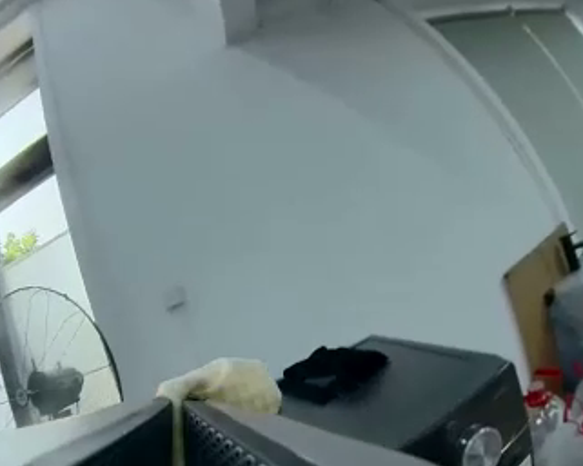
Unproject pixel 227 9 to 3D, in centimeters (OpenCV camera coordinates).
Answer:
(-22.2, -112.1, 118.2)

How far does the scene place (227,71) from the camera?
4.282 ft

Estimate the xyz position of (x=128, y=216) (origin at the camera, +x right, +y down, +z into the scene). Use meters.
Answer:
(-0.689, -0.085, 1.040)

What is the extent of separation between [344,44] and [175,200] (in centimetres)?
124.6

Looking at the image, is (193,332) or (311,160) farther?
(311,160)

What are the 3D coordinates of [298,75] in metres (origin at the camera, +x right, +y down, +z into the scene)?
(0.076, -0.779, 1.339)

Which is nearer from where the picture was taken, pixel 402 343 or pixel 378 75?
pixel 402 343

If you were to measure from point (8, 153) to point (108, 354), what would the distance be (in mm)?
2071

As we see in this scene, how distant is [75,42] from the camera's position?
1.316m

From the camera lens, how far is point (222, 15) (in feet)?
3.929

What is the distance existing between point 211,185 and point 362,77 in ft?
3.128

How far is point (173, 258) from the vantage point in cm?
102.1

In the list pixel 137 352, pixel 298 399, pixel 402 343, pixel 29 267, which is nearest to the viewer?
pixel 298 399

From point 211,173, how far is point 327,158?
49.8 centimetres

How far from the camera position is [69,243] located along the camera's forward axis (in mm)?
1261

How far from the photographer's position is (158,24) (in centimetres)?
138.5

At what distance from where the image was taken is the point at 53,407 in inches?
22.90

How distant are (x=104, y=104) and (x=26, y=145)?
36.81 inches

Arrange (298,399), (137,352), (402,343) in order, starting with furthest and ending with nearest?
(137,352) → (402,343) → (298,399)

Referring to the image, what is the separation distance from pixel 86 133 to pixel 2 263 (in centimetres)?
113.5

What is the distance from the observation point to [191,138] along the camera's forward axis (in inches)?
46.28

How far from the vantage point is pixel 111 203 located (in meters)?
1.044
